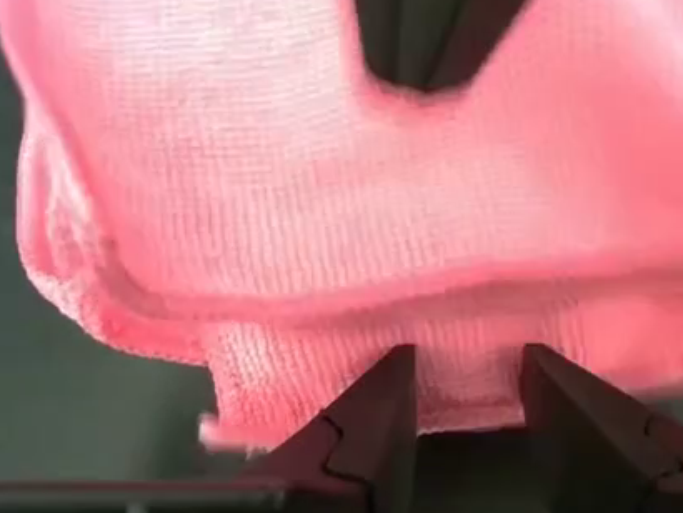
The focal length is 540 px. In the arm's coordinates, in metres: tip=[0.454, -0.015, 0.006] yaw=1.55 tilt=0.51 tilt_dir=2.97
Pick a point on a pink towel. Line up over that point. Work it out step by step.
Pink towel: pixel (620, 207)
Where the gripper would land: (470, 372)
Error right in the image ≈ 0.031 m
Error up in the image ≈ 0.034 m
Image right, in the arm's axes = (cos(yaw), sin(yaw)) = (cos(1.55), sin(1.55)) = (0.021, 1.000)
Image up, in the arm's axes = (-sin(yaw), cos(yaw)) = (-1.000, 0.021)
Move = error right × image right + error up × image up = 0.031 × (0.021, 1.000) + 0.034 × (-1.000, 0.021) = (-0.033, 0.032) m
New position = tip + move = (0.454, -0.015) + (-0.033, 0.032) = (0.421, 0.017) m
Length of the move = √((-0.033)² + 0.032²) = 0.046 m
Already lined up (within 0.02 m)? 0.046 ≥ 0.02, so no
